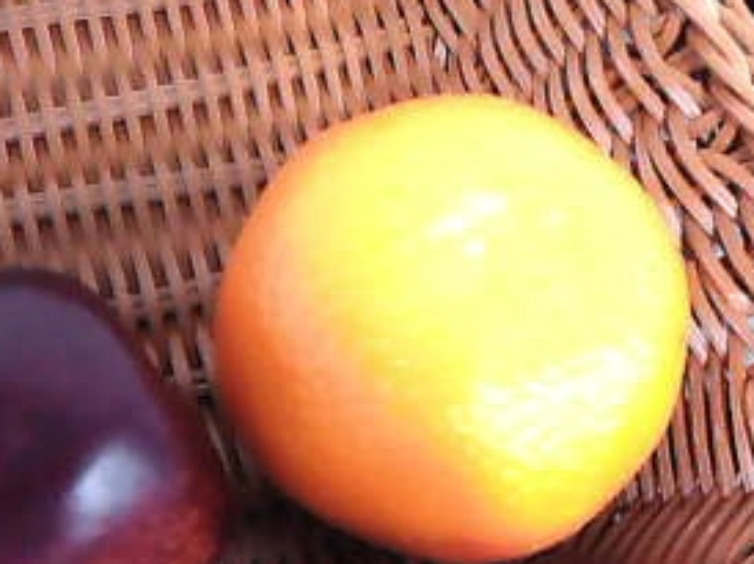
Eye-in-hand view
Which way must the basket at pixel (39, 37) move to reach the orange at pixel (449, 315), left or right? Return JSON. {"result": "right"}
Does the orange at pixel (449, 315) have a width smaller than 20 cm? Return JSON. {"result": true}
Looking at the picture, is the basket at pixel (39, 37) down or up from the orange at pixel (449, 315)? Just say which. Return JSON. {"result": "up"}
